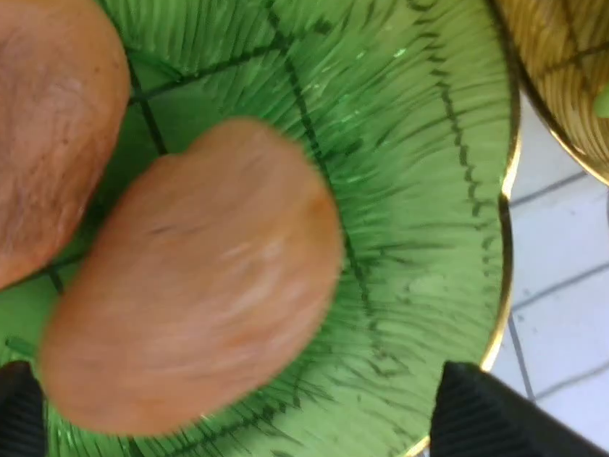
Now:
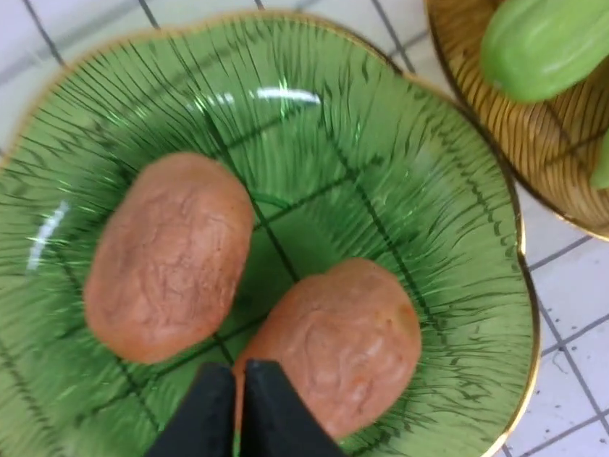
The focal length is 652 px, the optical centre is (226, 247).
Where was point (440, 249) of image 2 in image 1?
[386, 172]
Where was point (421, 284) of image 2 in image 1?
[349, 218]
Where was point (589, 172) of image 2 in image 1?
[593, 93]
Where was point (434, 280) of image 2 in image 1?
[369, 215]
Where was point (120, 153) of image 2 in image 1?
out of view
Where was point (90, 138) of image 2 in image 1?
out of view
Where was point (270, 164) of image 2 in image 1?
[159, 2]
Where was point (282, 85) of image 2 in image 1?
out of view
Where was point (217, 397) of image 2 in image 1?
on the gripper
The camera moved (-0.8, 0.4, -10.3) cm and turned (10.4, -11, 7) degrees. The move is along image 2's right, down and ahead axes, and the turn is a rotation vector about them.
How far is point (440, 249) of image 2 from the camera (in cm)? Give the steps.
Same point in image 1: (386, 172)
Lens distortion: small
Corrected for the turn = (386, 172) rotated by (-10.4, 11, -7) degrees = (521, 262)
Shift in x = 521 - 440 = 81 px
Pixels from centre = 521 - 226 = 295 px
Depth = (focal length * move right - pixels from centre * move ahead) / shift = (652 * (-0.8) - 295 * (-10.3)) / 81 = (-521.6 - (-3038.5)) / 81 = 2516.9 / 81 = 31.1 cm
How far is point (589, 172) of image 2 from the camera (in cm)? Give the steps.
Same point in image 1: (593, 93)
Lens distortion: small
Corrected for the turn = (593, 93) rotated by (-10.4, 11, -7) degrees = (745, 146)
Shift in x = 745 - 589 = 156 px
Pixels from centre = 745 - 226 = 519 px
Depth = (focal length * move right - pixels from centre * move ahead) / shift = (652 * (-0.8) - 519 * (-10.3)) / 156 = (-521.6 - (-5345.7)) / 156 = 4824.1 / 156 = 30.9 cm
